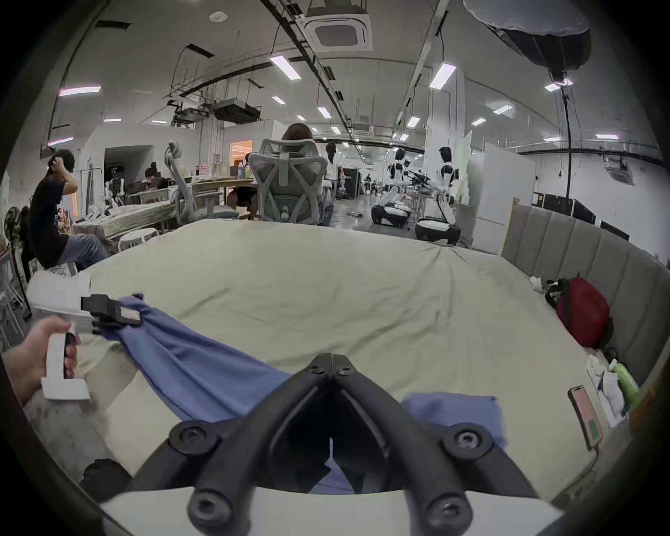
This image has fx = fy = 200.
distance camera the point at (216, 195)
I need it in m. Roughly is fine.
1.37 meters
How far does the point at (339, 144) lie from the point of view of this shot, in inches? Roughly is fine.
264 inches
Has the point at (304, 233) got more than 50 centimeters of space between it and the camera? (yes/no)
yes
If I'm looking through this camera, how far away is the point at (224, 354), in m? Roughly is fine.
0.25 meters
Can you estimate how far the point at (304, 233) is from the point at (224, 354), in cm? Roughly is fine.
74 centimeters
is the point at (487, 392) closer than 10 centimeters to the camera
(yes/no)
no
